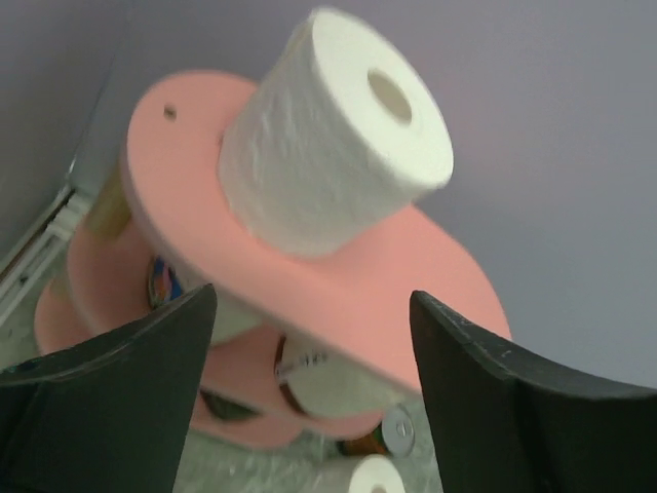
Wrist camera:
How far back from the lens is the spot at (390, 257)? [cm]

About 33.5 cm.

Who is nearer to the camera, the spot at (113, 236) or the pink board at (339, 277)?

The pink board at (339, 277).

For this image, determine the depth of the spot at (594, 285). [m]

About 0.546 m.

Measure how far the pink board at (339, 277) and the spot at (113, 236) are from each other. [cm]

About 20.7 cm.

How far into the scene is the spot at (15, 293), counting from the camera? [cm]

About 46.4 cm.

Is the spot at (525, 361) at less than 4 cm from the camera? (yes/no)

No.

